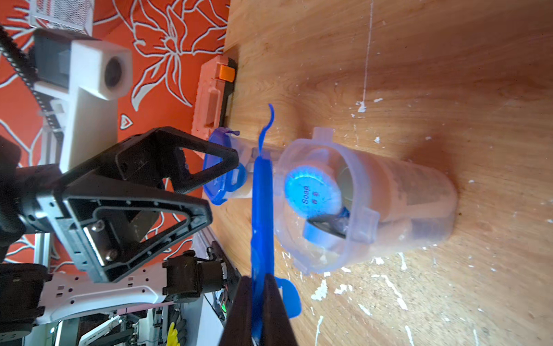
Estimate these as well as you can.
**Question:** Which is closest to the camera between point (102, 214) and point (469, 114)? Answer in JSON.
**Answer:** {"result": "point (102, 214)"}

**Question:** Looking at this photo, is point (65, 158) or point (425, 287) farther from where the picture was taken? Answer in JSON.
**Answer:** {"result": "point (425, 287)"}

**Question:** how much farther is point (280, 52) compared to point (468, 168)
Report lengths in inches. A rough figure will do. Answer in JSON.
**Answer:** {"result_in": 9}

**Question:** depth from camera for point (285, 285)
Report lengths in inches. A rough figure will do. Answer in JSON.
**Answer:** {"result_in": 7}

